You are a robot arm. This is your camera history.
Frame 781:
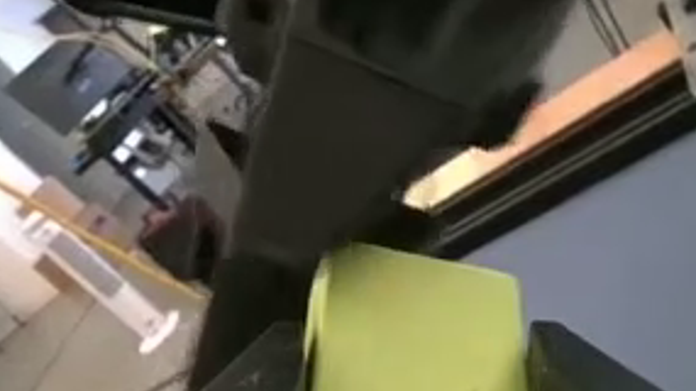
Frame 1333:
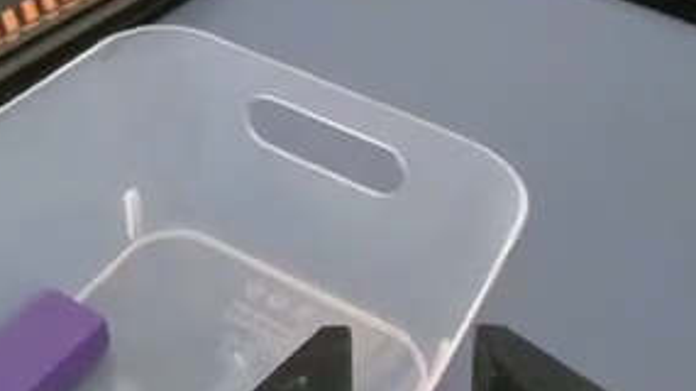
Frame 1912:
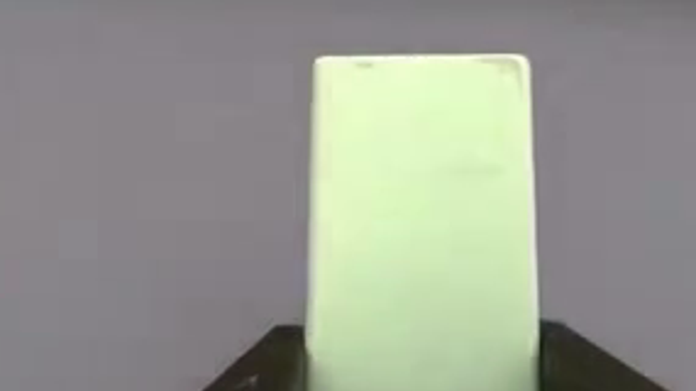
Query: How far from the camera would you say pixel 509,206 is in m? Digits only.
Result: 0.10
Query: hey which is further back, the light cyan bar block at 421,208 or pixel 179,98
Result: pixel 179,98
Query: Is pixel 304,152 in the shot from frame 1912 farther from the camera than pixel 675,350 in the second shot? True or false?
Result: false
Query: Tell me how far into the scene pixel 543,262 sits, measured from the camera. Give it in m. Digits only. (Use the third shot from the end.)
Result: 0.53
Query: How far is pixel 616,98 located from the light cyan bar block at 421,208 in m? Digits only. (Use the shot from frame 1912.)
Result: 0.14
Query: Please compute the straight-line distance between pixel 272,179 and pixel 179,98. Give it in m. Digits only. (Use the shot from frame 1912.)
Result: 0.03
